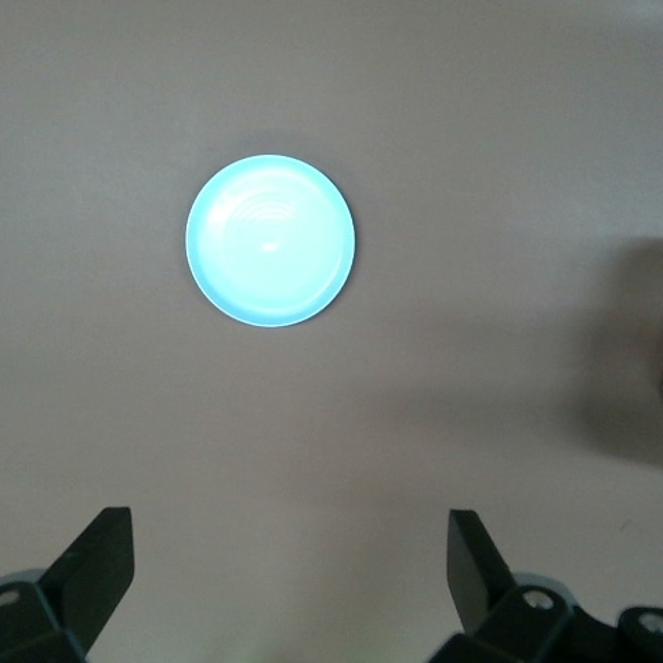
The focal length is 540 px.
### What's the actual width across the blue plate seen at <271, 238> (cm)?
18.4

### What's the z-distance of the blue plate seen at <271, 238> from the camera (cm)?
59.3

